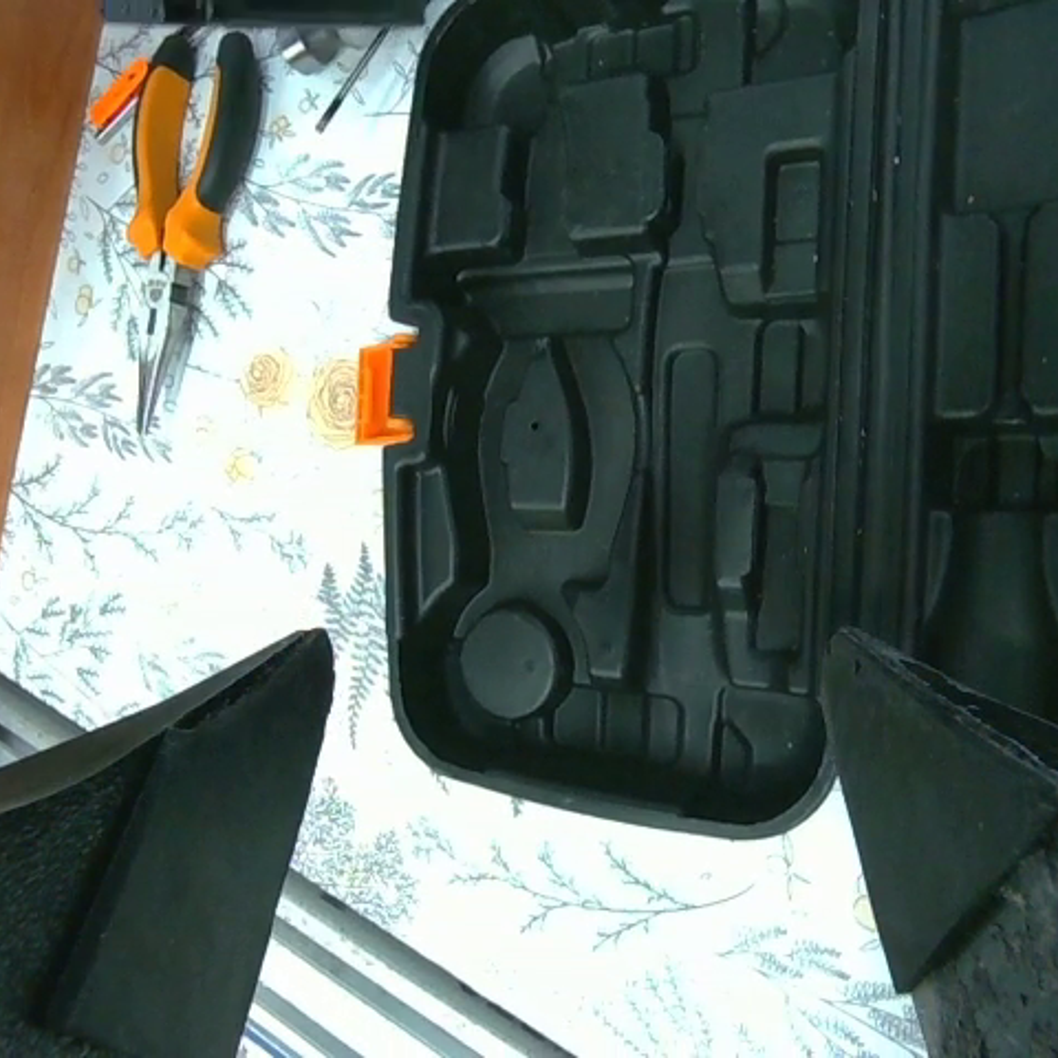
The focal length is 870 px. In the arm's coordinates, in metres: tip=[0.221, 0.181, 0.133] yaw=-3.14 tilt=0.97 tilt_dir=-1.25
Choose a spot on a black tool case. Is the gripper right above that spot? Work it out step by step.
Black tool case: pixel (832, 314)
Where the gripper would land: (735, 614)
Error right in the image ≈ 0.028 m
Error up in the image ≈ 0.081 m
Image right, in the arm's axes = (cos(yaw), sin(yaw)) = (cos(-3.14), sin(-3.14)) = (-1.000, -0.002)
Image up, in the arm's axes = (-sin(yaw), cos(yaw)) = (0.002, -1.000)
Move = error right × image right + error up × image up = 0.028 × (-1.000, -0.002) + 0.081 × (0.002, -1.000) = (-0.028, -0.081) m
New position = tip + move = (0.221, 0.181) + (-0.028, -0.081) = (0.193, 0.100) m
Length of the move = √((-0.028)² + (-0.081)²) = 0.086 m
Lined up (within 0.02 m)? 0.086 ≥ 0.02, so no
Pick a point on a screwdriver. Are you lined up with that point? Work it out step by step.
Screwdriver: pixel (382, 34)
Where the gripper would land: (735, 614)
Error right in the image ≈ -0.138 m
Error up in the image ≈ 0.214 m
Image right, in the arm's axes = (cos(yaw), sin(yaw)) = (cos(-3.14), sin(-3.14)) = (-1.000, -0.002)
Image up, in the arm's axes = (-sin(yaw), cos(yaw)) = (0.002, -1.000)
Move = error right × image right + error up × image up = -0.138 × (-1.000, -0.002) + 0.214 × (0.002, -1.000) = (0.138, -0.214) m
New position = tip + move = (0.221, 0.181) + (0.138, -0.214) = (0.359, -0.033) m
Length of the move = √(0.138² + (-0.214)²) = 0.255 m
Lined up (within 0.02 m)? 0.255 ≥ 0.02, so no
